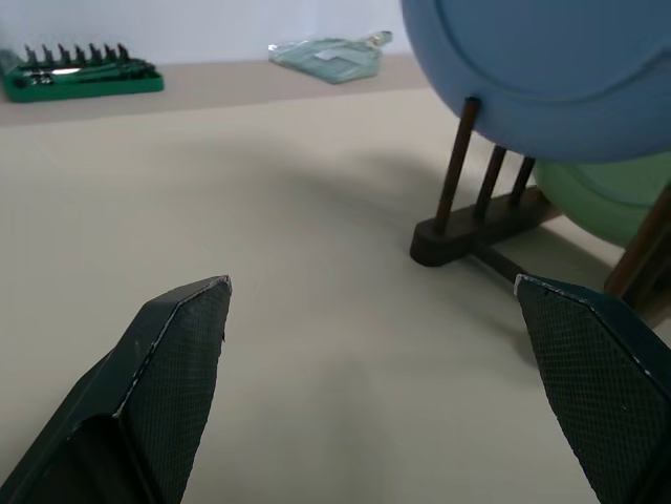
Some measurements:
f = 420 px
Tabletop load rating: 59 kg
- I'd like to know the distance between the green plate located at (608, 201) and pixel (375, 447). (in metres)
- 0.195 m.
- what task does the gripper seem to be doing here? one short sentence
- It seems to be putting plates into a dish rack or taking them out.
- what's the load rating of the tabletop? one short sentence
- The tabletop is rated for 59 kg.
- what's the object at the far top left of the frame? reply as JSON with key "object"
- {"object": "green holder with a row of dark screwdriver bits"}
- Can you tell how far the green plate located at (608, 201) is from the camera, in metres?
- 0.235 m.
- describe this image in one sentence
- An open two-jaw gripper is over a pale tabletop, with a blue plate and a green plate in a dark wooden rack on the right, and a green bit set and a clear plastic packet at the back.
